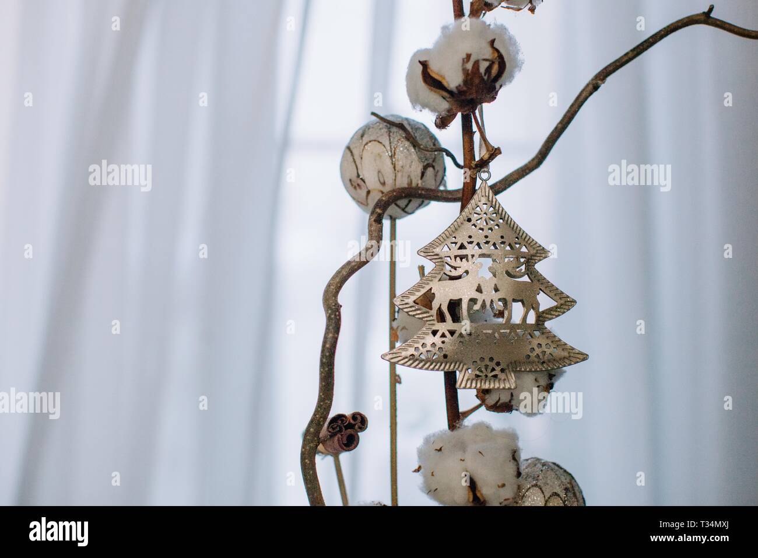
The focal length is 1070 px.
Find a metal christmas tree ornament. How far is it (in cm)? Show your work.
Position in the image: (485, 302)
Edges: (482, 173), (490, 387)
Apparent span = √((490 - 482)² + (387 - 173)²) = 214 px
Physical span ≈ 11.3 cm
Distance = focal length · physical span / apparent span = 1070 · 11.3 / 214 = 56.5 cm
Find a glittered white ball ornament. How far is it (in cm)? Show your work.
Position in the image: (390, 164)
Edges: (340, 171), (444, 157)
Apparent span = √((444 - 340)² + (171 - 157)²) = 105 px
Physical span ≈ 6.2 cm
Distance = focal length · physical span / apparent span = 1070 · 6.2 / 105 = 63.2 cm
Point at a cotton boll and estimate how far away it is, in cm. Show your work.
Position in the image: (460, 67)
Edges: (411, 101), (512, 37)
Apparent span = √((512 - 411)² + (101 - 37)²) = 120 px
Physical span ≈ 6.1 cm
Distance = focal length · physical span / apparent span = 1070 · 6.1 / 120 = 54.4 cm
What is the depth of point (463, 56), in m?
0.539
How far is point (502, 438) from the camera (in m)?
0.540
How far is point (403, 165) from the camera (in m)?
0.625
